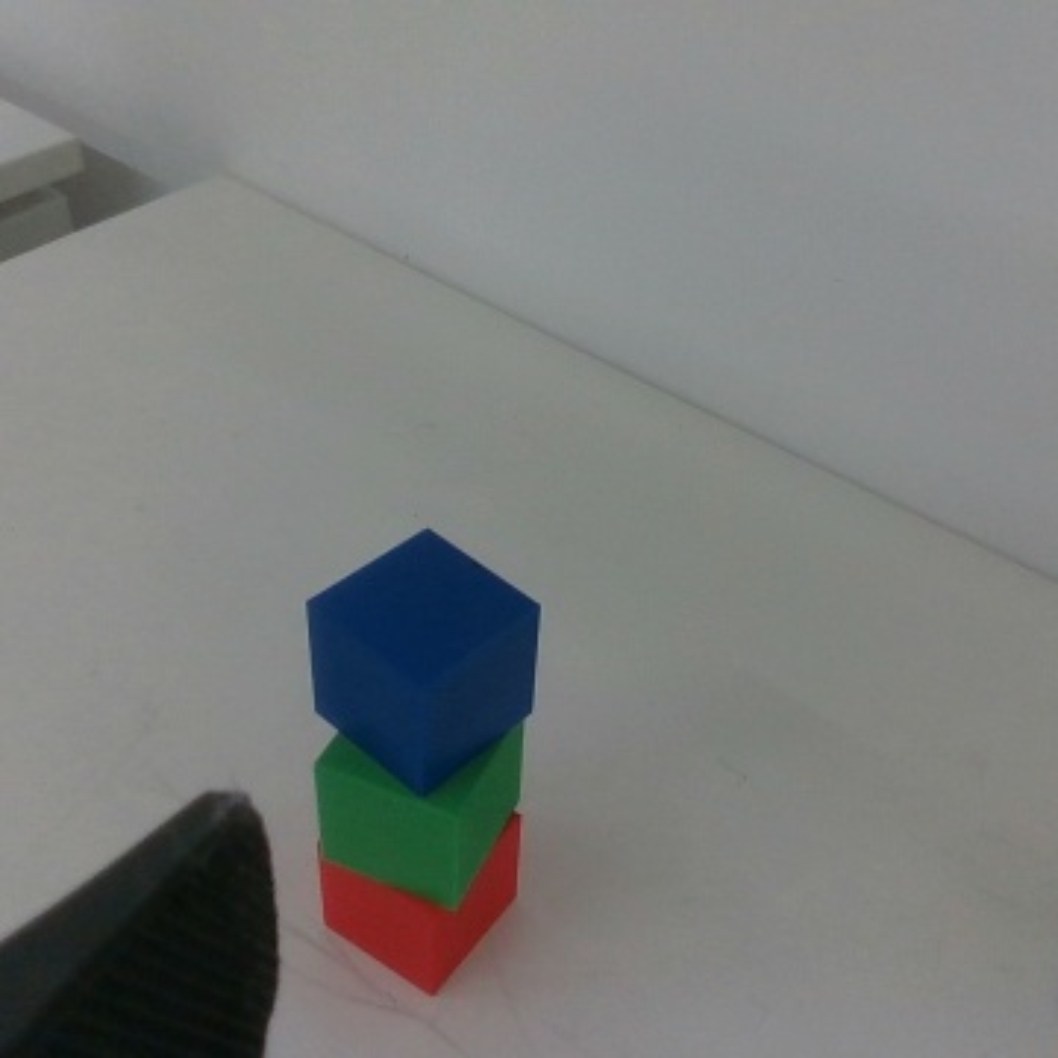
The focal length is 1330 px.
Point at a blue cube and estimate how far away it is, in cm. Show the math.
Position in the image: (424, 627)
Endpoints: (334, 723), (512, 588)
Span in pixels = sqrt((512 - 334)**2 + (723 - 588)**2) = 223 px
Physical span ~ 7.1 cm
Depth = focal length * physical span / span in pixels = 1330 * 7.1 / 223 = 42.3 cm
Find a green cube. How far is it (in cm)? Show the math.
Position in the image: (407, 839)
Endpoints: (320, 825), (508, 815)
Span in pixels = sqrt((508 - 320)**2 + (825 - 815)**2) = 188 px
Physical span ~ 6.2 cm
Depth = focal length * physical span / span in pixels = 1330 * 6.2 / 188 = 43.9 cm
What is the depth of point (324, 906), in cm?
46.9
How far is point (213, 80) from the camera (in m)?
0.867
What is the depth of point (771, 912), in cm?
50.0
